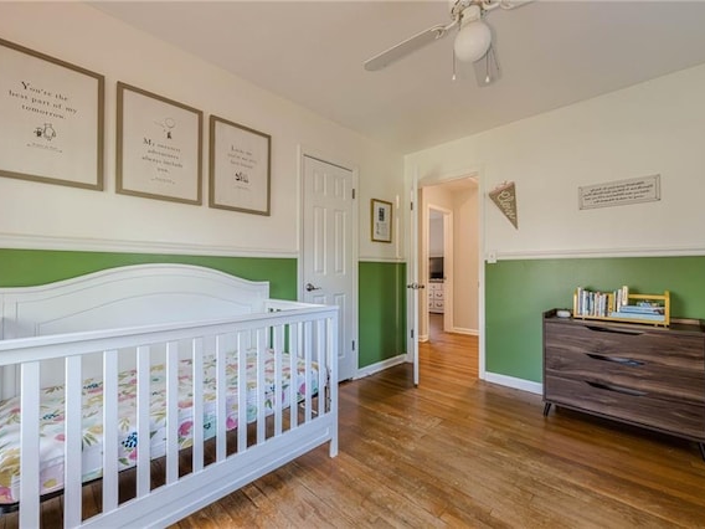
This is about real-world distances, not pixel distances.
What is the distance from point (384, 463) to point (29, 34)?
8.94 feet

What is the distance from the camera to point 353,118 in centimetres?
284

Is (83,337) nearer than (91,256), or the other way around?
(83,337)

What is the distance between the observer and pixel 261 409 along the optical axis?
1.52m

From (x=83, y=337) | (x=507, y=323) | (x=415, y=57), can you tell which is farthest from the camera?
(x=507, y=323)

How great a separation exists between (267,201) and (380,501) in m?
1.95

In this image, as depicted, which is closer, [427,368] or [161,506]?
[161,506]

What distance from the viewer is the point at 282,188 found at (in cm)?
249

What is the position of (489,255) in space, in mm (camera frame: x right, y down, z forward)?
(1277, -88, 3059)

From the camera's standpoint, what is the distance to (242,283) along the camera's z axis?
2.18 metres

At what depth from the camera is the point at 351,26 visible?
1.75 meters

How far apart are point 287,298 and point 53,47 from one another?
191 centimetres

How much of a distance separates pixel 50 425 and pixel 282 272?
156 centimetres

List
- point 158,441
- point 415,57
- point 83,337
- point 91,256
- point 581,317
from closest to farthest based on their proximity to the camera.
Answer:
point 83,337 < point 158,441 < point 91,256 < point 415,57 < point 581,317

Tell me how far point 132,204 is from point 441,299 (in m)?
5.52

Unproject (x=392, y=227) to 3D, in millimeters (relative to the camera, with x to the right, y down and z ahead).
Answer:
(439, -407, 3581)

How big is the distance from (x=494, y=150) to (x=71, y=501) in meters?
3.54

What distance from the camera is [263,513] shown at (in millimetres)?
1371

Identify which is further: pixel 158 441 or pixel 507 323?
pixel 507 323

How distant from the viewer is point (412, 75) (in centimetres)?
218

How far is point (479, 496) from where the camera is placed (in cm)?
151

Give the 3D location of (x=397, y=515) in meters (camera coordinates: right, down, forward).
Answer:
(0.19, 1.07, 1.37)

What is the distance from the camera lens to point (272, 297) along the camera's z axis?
241 centimetres
